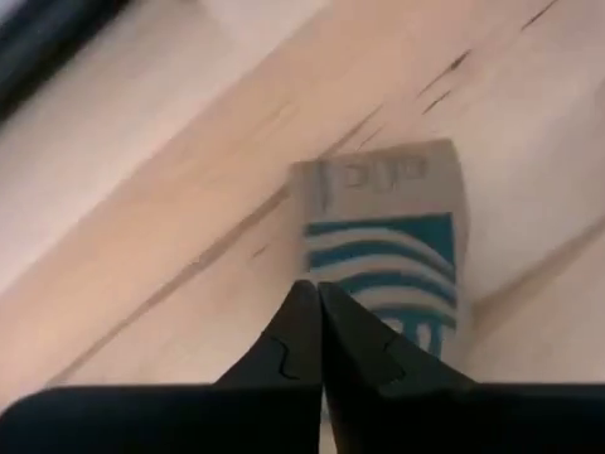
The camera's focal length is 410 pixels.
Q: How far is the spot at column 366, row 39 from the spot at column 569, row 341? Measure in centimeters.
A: 14.0 cm
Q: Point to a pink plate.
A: No pink plate visible
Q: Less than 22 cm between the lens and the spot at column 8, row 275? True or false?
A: True
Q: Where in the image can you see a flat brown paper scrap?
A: column 388, row 246
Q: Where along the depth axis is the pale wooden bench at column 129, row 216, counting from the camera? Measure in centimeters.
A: 16.8 cm
